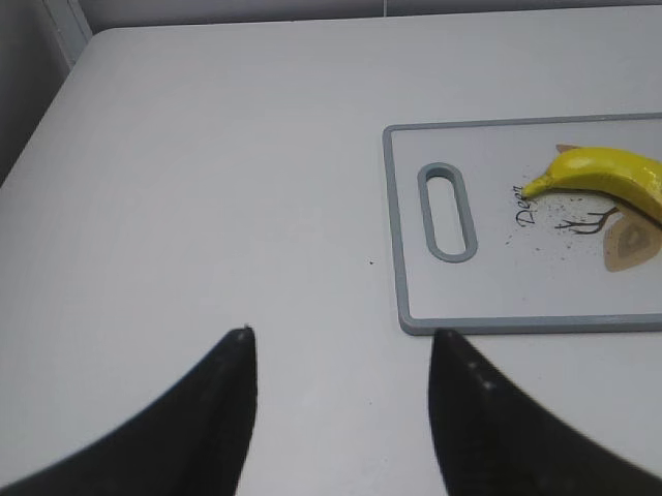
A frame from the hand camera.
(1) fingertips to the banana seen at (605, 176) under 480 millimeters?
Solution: Yes.
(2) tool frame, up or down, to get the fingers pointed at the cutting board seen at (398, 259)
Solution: Go down.
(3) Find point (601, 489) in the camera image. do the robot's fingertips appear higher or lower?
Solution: The robot's fingertips are higher in the camera image.
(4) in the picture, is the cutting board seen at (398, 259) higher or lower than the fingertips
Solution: The cutting board seen at (398, 259) is higher in the picture.
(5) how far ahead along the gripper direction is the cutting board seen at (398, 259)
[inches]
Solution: 10.7 inches more.
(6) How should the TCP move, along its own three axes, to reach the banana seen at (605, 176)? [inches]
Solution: It's 8.5 inches to the right, 1.2 inches down and 12.0 inches forward in the gripper's frame.
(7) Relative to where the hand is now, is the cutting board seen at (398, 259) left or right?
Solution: Right, as far as I can tell.
